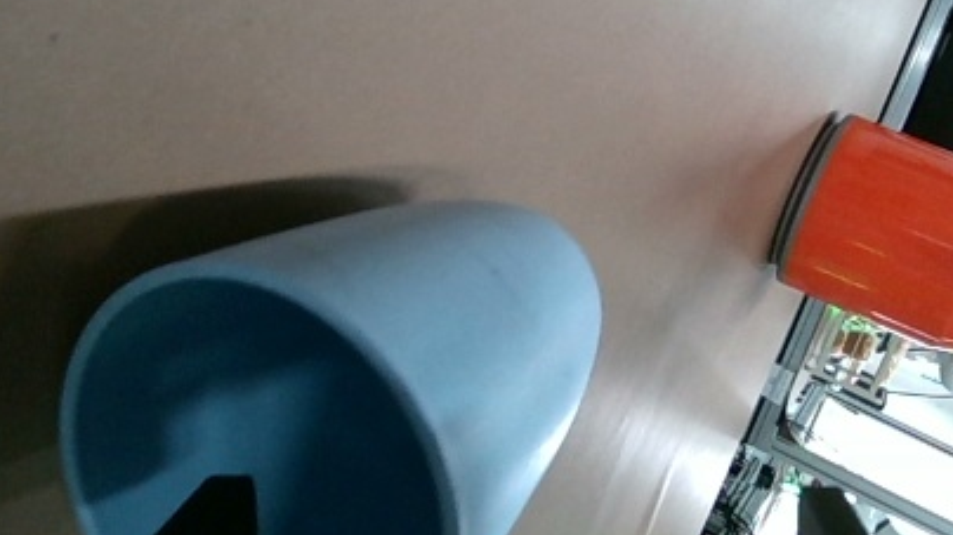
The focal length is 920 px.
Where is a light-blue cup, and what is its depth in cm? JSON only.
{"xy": [385, 366], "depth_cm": 13.6}
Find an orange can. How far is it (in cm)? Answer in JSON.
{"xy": [899, 232], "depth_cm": 79.1}
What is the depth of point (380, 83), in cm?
20.7
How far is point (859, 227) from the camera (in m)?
0.80
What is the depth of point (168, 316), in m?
0.16
